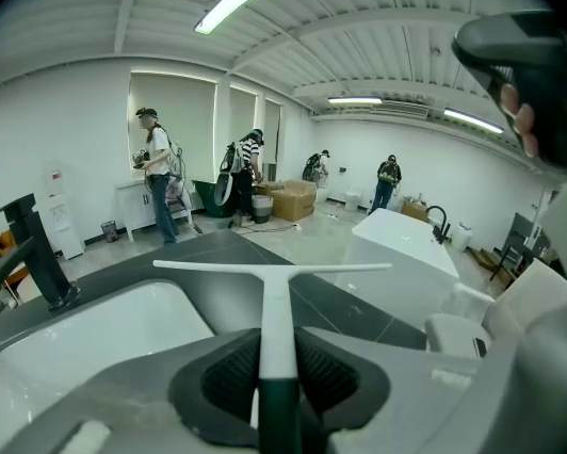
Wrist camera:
**Question:** I'd like the distance from the camera to the surface at (281, 237).
**Answer:** 7.1 feet from the camera.

**Question:** Camera distance of the surface at (290, 128)?
**Answer:** Somewhere near 12.7 feet.

**Question:** Now find how far the surface at (281, 237) is from the surface at (253, 98).
**Answer:** Roughly 9.9 feet.

**Question:** Estimate the distance that separates the surface at (290, 128) and the surface at (311, 140).
**Answer:** About 3.2 feet.

**Question:** Guess how far the surface at (370, 169) is from the lens.
**Answer:** It's about 12.8 feet away.

**Question:** Distance from camera: which is greater, the surface at (311, 140) or the surface at (335, 216)?
**Answer:** It's the surface at (311, 140).

